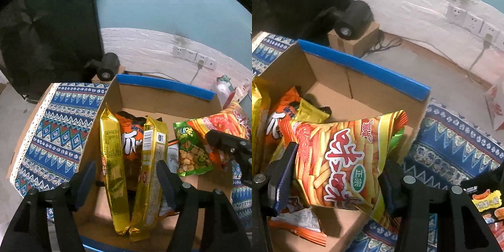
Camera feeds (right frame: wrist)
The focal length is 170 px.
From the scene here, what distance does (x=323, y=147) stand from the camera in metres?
0.095

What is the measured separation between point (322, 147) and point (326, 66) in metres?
0.199

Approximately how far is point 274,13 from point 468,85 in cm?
92.9

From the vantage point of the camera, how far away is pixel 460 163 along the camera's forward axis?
0.262 metres

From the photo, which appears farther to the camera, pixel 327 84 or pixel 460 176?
pixel 327 84

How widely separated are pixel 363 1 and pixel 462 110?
0.720 m

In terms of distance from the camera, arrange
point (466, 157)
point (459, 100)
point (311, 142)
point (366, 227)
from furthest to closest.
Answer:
point (459, 100) > point (466, 157) > point (366, 227) > point (311, 142)

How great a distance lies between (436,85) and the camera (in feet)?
2.525

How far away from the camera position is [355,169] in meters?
0.089

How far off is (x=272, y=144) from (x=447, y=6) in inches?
30.50

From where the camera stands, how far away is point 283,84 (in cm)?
24.3

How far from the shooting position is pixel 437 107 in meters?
0.283

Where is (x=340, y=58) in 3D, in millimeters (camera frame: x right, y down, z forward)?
(-49, -93, 214)

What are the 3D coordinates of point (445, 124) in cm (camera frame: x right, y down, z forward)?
(11.6, 0.1, 27.2)

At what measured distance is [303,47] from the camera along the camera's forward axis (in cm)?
23.4

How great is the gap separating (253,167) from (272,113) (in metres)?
0.086

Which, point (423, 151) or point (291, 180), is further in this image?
point (423, 151)

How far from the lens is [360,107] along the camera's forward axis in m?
0.298

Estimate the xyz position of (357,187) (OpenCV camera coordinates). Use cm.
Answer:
(-0.9, 3.3, 8.6)

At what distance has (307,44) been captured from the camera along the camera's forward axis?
0.736 feet

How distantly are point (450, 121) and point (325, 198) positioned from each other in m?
0.248

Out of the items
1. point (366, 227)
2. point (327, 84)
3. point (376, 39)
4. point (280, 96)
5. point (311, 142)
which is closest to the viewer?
point (311, 142)

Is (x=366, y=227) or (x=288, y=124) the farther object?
(x=366, y=227)
